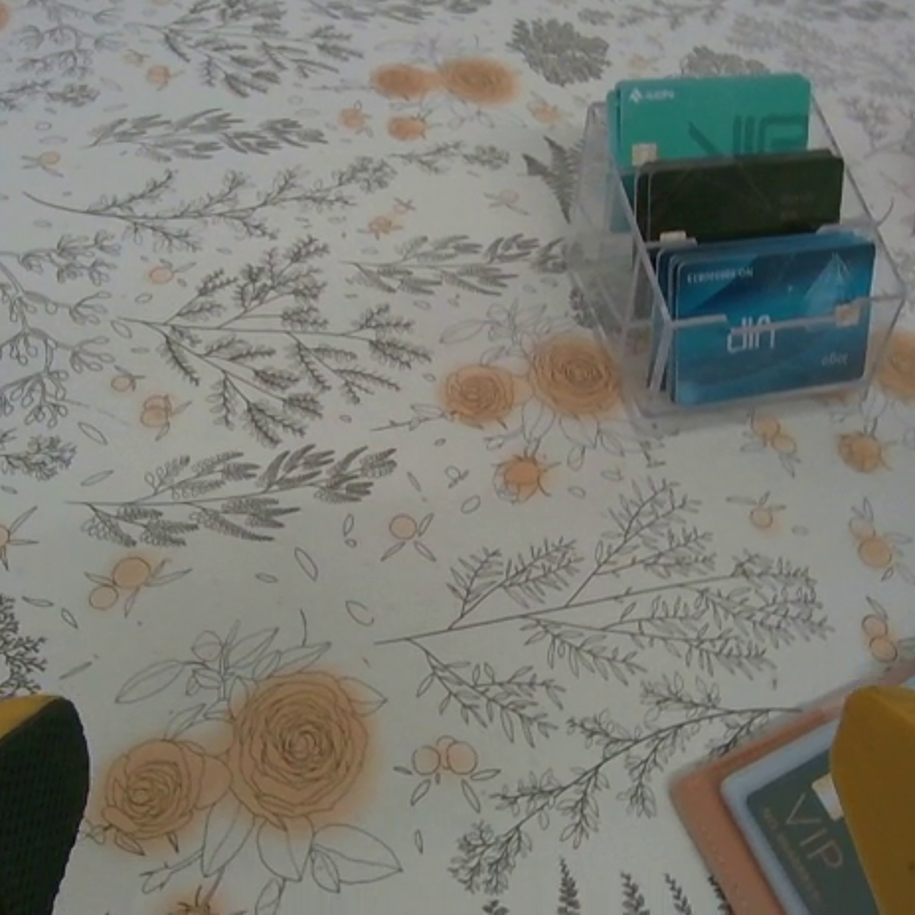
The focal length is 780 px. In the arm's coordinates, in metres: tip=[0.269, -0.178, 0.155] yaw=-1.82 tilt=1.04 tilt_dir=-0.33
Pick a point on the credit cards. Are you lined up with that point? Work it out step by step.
Credit cards: at (799, 831)
Where the gripper would land if lowered straight down: (394, 862)
Offset right in the image: about 0.116 m
Offset up in the image: about 0.007 m
Image right, in the arm's axes = (cos(yaw), sin(yaw)) = (cos(-1.82), sin(-1.82)) = (-0.247, -0.969)
Image up, in the arm's axes = (-sin(yaw), cos(yaw)) = (0.969, -0.247)
Move = offset right * image right + offset up * image up = 0.116 * (-0.247, -0.969) + 0.007 * (0.969, -0.247) = (-0.022, -0.114) m
Goal = tip + move = (0.269, -0.178) + (-0.022, -0.114) = (0.247, -0.292) m
Distance to move = sqrt((-0.022)^2 + (-0.114)^2) = 0.116 m
Lined up (within 0.02 m)? 0.116 >= 0.02, so no
